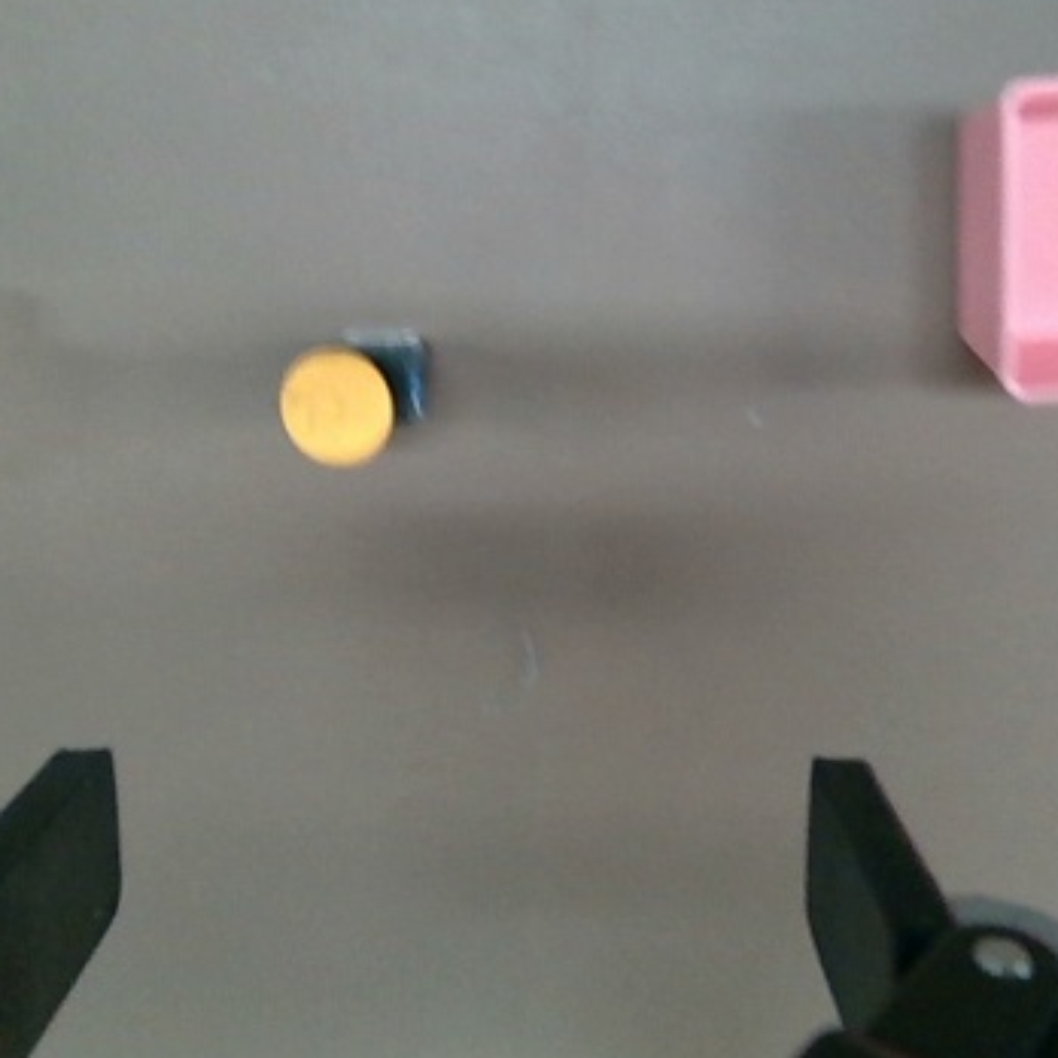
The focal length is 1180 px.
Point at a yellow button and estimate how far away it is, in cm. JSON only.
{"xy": [338, 408], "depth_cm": 40.1}
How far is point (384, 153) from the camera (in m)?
0.466
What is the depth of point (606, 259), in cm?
47.2
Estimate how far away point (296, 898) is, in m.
0.523
